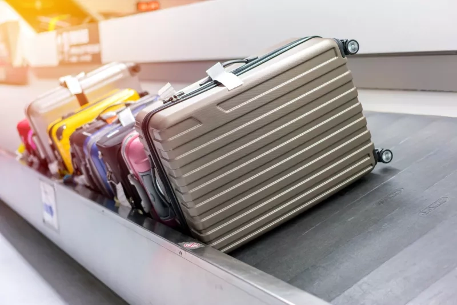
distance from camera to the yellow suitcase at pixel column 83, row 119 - 316.1 centimeters
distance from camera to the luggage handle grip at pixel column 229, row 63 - 245.8 centimeters
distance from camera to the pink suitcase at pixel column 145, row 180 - 249.5 centimeters
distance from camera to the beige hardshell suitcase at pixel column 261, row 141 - 234.2 centimeters
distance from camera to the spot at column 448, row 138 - 269.1 centimeters
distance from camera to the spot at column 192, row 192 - 227.1 centimeters
